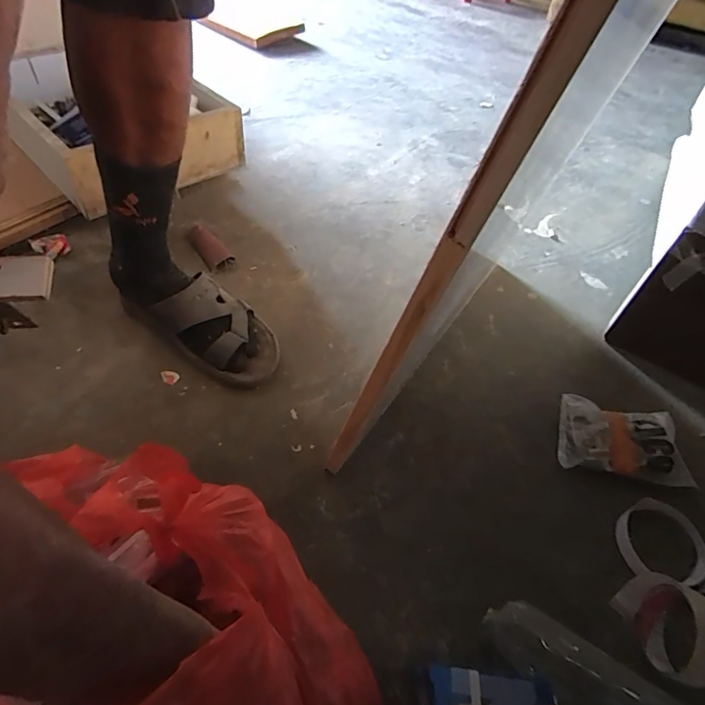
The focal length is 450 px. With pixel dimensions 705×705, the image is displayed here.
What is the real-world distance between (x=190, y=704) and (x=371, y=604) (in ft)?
0.828

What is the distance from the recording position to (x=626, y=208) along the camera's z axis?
108.2 centimetres

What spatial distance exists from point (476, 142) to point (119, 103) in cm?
108.0

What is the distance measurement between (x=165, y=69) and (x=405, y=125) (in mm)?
1003

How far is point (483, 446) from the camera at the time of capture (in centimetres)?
59.3

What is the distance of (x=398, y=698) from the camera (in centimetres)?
40.1

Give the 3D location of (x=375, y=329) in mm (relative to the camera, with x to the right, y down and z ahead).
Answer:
(34, -35, 702)

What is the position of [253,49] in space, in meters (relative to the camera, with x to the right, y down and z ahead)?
(-0.323, -0.983, 1.474)

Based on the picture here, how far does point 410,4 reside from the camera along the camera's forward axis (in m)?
2.325

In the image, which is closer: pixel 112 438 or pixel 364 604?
pixel 364 604

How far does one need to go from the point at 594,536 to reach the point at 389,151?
38.11 inches

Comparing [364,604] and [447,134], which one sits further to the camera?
[447,134]

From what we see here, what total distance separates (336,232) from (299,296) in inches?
8.05

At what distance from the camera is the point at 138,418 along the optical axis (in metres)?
0.551

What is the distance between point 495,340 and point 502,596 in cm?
38.6

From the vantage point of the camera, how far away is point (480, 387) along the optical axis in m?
0.663

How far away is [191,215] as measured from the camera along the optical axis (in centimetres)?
83.3

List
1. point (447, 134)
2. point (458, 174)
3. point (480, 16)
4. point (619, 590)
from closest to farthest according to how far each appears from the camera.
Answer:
point (619, 590) < point (458, 174) < point (447, 134) < point (480, 16)

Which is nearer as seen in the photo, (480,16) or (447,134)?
(447,134)

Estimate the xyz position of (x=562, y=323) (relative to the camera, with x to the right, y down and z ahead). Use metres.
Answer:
(0.352, -0.048, 0.772)

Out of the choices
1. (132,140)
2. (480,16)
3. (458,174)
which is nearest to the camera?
(132,140)

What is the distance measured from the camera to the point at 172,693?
0.224 meters

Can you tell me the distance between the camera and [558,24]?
18.2 cm
